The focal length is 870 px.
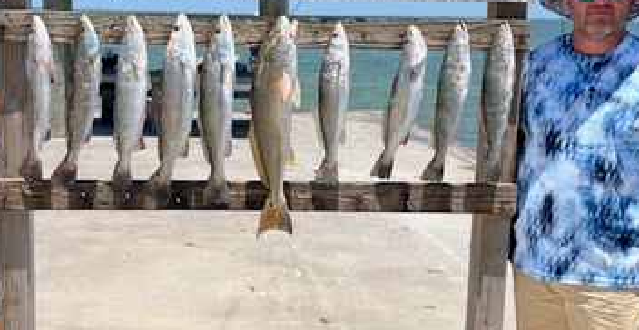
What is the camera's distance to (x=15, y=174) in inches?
119

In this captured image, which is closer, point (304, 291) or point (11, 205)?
point (11, 205)

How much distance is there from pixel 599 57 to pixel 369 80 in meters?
38.9

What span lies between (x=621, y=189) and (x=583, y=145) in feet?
0.66

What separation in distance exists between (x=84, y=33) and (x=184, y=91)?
1.28ft

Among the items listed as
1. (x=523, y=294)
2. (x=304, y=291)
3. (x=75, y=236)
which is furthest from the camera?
(x=75, y=236)

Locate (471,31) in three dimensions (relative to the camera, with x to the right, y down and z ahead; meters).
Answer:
(0.55, -0.48, 3.20)

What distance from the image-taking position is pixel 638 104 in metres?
3.15

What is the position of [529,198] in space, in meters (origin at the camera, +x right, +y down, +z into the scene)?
(0.79, 0.13, 3.34)

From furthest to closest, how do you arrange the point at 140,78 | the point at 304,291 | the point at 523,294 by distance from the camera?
the point at 304,291 → the point at 523,294 → the point at 140,78

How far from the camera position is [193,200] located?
3.16 meters

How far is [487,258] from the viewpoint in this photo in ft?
11.4

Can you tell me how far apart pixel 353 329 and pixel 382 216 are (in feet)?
9.48

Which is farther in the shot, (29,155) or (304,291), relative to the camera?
(304,291)

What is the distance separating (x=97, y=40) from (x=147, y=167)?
7063 millimetres

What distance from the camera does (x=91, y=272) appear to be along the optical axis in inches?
246

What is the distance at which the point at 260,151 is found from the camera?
3.06 meters

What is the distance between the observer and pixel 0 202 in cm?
299

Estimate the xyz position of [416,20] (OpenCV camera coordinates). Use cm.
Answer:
(35, -52, 317)

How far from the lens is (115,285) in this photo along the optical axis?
19.7ft

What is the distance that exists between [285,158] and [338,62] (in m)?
0.38

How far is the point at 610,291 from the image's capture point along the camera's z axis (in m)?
3.22

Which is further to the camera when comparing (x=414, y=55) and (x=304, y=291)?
(x=304, y=291)
